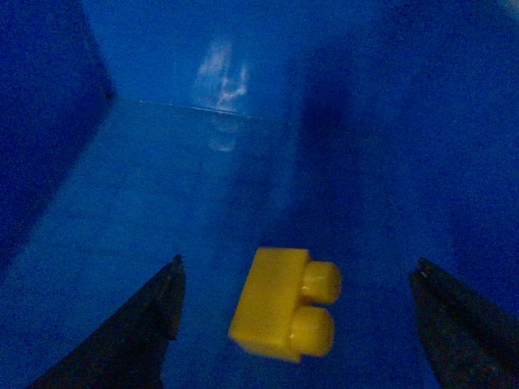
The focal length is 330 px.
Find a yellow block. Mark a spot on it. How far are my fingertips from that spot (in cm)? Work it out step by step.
Where the fingertips would meet: pixel (294, 275), depth ≈ 10.0 cm
Yellow block: pixel (284, 304), depth ≈ 18.8 cm
Forward = object depth - fingertip depth = 18.8 - 10.0 = 8.8 cm
Right of the fingertips ≈ 0.2 cm
Down from the fingertips ≈ 3.6 cm
Total distance = sqrt(forward^2 + right^2 + down^2) = sqrt(8.8^2 + 0.2^2 + 3.6^2) = 9.5 cm
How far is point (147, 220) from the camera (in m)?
0.268
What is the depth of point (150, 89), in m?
0.343
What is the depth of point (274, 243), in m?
0.278
